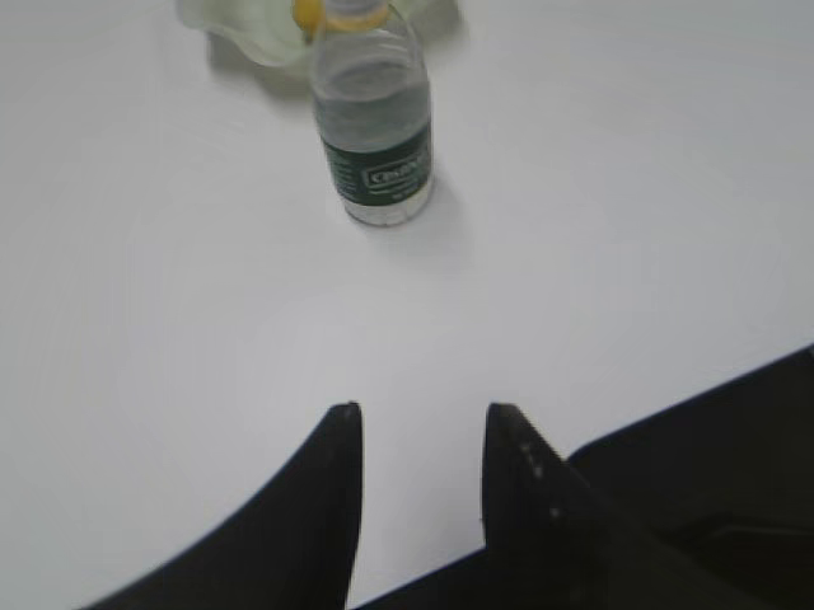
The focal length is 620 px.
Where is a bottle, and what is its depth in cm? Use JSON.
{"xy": [369, 73], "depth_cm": 28.9}
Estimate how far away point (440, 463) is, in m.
0.322
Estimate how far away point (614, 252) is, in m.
0.371
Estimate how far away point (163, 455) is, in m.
0.334
